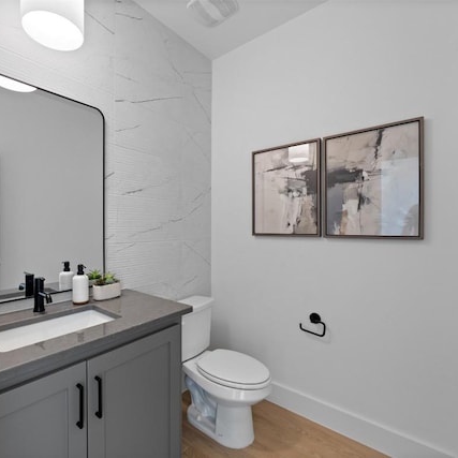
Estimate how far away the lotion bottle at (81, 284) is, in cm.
140.9
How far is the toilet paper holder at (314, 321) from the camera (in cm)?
184.5
